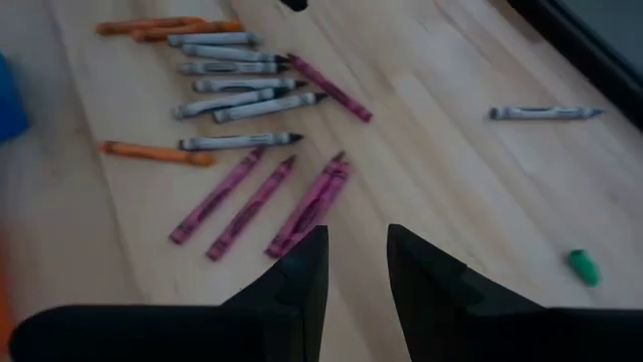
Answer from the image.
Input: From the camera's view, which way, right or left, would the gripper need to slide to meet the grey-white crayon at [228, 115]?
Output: Left
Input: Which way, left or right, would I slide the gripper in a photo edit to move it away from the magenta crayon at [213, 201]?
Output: Right
